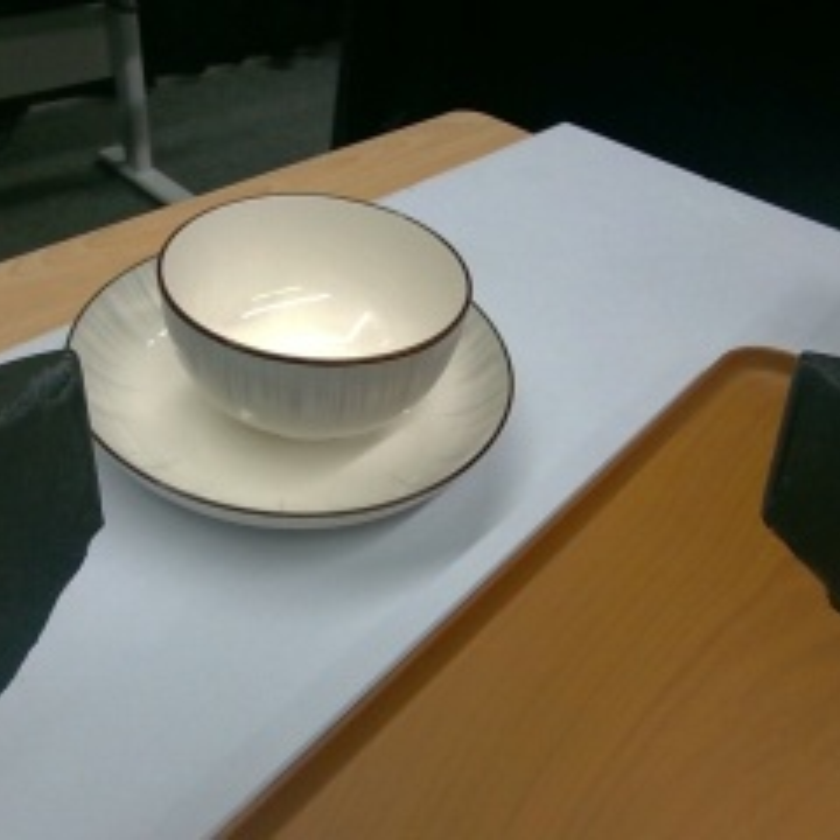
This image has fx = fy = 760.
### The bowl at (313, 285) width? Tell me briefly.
It measures about 112 millimeters.

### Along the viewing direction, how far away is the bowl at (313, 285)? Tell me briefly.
The depth is 346 millimeters.

